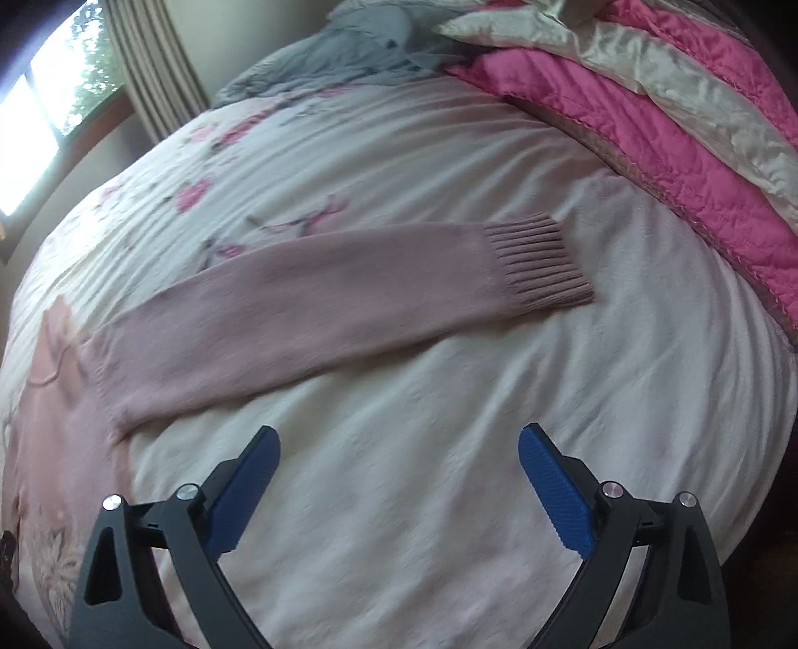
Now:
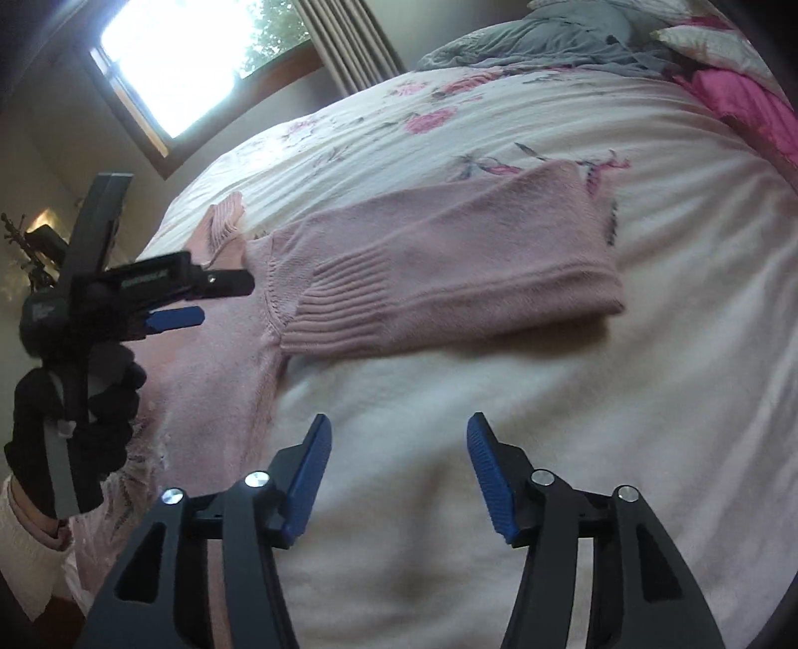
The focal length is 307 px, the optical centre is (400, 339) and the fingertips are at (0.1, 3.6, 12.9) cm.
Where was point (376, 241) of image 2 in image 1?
[157, 340]
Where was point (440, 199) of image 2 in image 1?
[190, 293]
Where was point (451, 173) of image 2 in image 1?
[197, 263]
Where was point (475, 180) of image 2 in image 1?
[210, 269]
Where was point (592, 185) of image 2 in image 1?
[299, 246]
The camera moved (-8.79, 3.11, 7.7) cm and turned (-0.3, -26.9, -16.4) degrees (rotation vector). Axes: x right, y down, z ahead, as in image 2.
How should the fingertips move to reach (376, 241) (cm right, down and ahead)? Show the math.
Same point in image 1: (157, 340)
Lens distortion: too large to triangulate
Depth by eye ≈ 24.8 cm
Right of the camera ≈ -2.0 cm
Down from the camera ≈ -8.2 cm
From the fingertips = (right, down, depth) − fingertips = (-2.0, -8.2, 24.8) − (0.1, 3.6, 12.9) = (-2.1, -11.8, 11.9) cm
Would the fingertips close on that exact spot? no
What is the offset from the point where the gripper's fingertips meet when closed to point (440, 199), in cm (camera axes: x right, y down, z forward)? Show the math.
Same point in image 1: (190, 293)
Lens distortion: too large to triangulate
Depth by eye ≈ 23.8 cm
Right of the camera ≈ 3.4 cm
Down from the camera ≈ -11.8 cm
From the fingertips = (right, down, depth) − fingertips = (3.4, -11.8, 23.8) − (0.1, 3.6, 12.9) = (3.3, -15.4, 10.9) cm
Would the fingertips close on that exact spot? no
